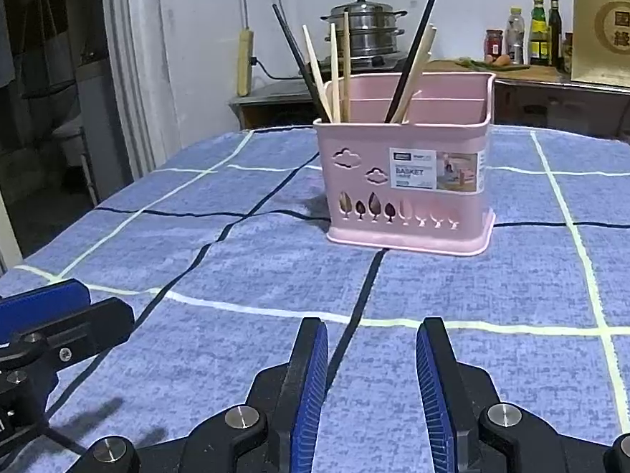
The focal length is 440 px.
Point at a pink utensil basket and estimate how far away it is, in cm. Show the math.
Position in the image: (408, 184)
Edges: (321, 165), (485, 164)
Apparent span = sqrt((485 - 321)**2 + (165 - 164)**2) = 164 px
Real span ~ 13.9 cm
Depth = focal length * real span / apparent span = 440 * 13.9 / 164 = 37.3 cm
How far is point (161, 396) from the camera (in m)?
0.23
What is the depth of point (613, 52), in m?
1.05
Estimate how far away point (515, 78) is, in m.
1.16
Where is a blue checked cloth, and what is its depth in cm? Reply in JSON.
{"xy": [608, 311], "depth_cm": 26.9}
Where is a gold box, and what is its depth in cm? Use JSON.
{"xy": [620, 19], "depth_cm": 98.7}
